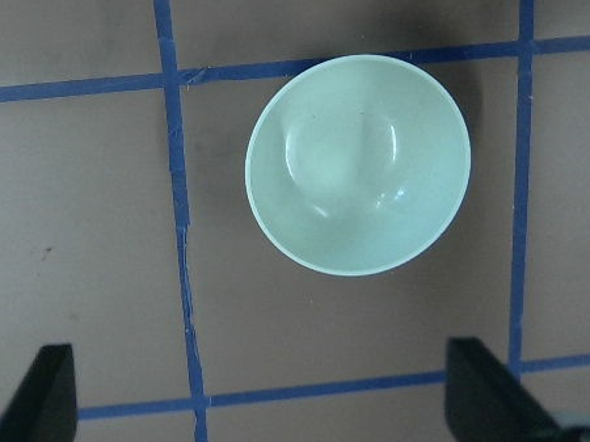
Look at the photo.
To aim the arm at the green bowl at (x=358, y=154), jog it 3.5 inches right and 0.6 inches up.
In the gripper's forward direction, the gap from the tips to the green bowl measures 10.2 inches.
